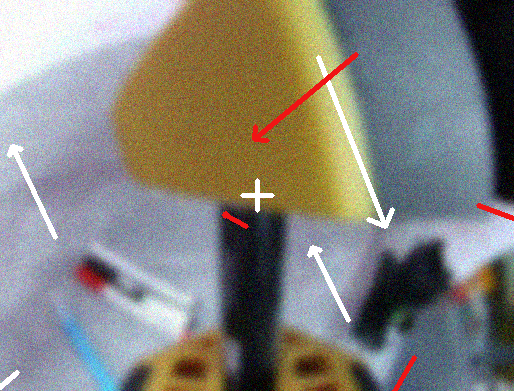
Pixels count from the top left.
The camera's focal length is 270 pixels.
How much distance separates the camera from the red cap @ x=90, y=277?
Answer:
Its depth is about 0.247 metres.
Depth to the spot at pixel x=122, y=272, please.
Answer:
Roughly 0.272 metres from the viewpoint.
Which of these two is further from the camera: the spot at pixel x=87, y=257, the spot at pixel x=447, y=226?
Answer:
The spot at pixel x=447, y=226, by depth.
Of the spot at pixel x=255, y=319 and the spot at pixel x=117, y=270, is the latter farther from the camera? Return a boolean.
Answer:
True
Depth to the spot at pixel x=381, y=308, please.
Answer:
About 0.378 metres from the camera.
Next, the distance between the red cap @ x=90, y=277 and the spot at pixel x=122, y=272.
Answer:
They're about 0.041 metres apart.
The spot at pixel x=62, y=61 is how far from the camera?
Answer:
Close to 0.405 metres.
